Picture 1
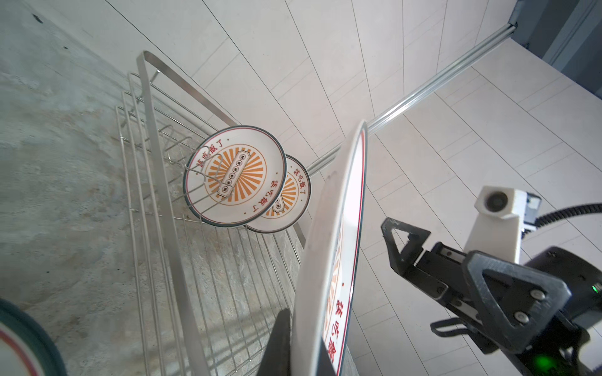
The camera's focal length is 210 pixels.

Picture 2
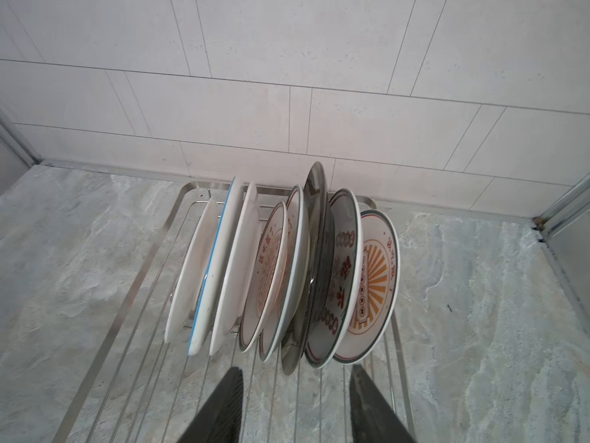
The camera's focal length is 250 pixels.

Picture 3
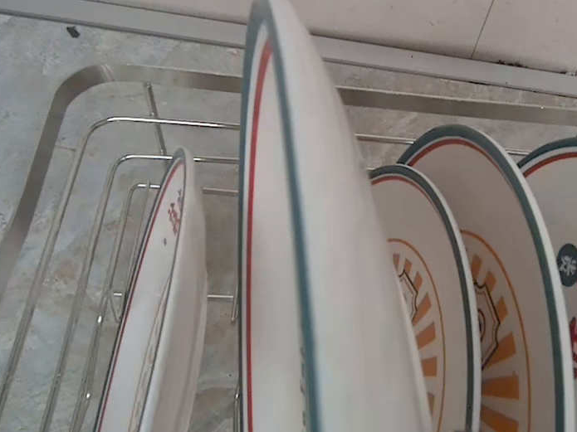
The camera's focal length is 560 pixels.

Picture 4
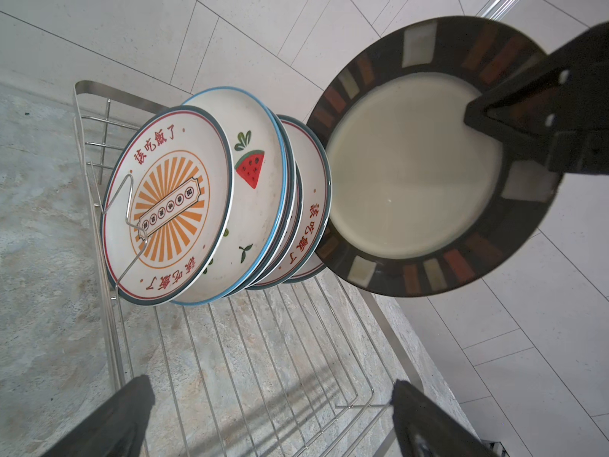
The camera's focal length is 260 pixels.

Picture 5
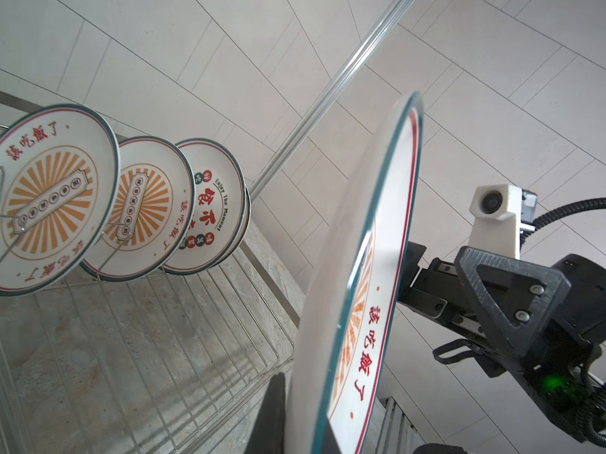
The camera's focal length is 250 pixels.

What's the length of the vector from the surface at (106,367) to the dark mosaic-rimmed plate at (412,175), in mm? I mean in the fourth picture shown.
Best guess: 331 mm.
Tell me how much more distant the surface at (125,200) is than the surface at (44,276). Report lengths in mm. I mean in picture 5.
121 mm more distance.
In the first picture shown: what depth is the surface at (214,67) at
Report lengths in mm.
About 488 mm from the camera.
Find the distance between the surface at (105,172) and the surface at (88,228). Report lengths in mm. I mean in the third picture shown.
Around 37 mm.
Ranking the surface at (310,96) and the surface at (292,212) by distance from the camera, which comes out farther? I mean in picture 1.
The farther one is the surface at (310,96).
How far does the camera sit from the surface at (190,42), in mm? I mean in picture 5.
Its depth is about 494 mm.
